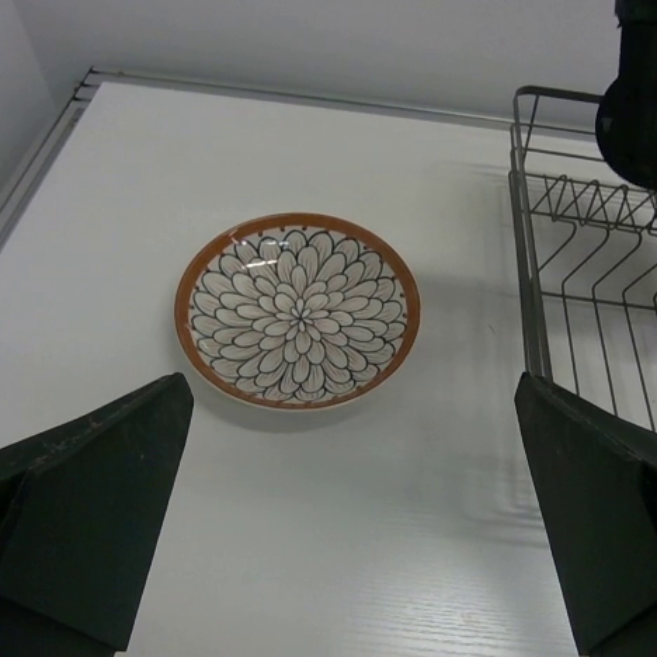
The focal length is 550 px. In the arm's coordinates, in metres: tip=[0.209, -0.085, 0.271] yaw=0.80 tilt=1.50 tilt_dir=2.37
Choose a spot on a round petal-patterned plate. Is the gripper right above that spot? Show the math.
Round petal-patterned plate: pixel (296, 306)
Spot straight below the gripper: (315, 588)
Offset right in the image: about -0.030 m
Offset up in the image: about 0.229 m
Image right, in the arm's axes = (cos(yaw), sin(yaw)) = (cos(0.80), sin(0.80)) = (0.697, 0.717)
Image up, in the arm's axes = (-sin(yaw), cos(yaw)) = (-0.717, 0.697)
Move = offset right * image right + offset up * image up = -0.030 * (0.697, 0.717) + 0.229 * (-0.717, 0.697) = (-0.185, 0.138) m
Goal = tip + move = (0.209, -0.085) + (-0.185, 0.138) = (0.024, 0.053) m
Length of the move = sqrt((-0.185)^2 + 0.138^2) = 0.231 m
Lined up (within 0.02 m)? 0.231 >= 0.02, so no
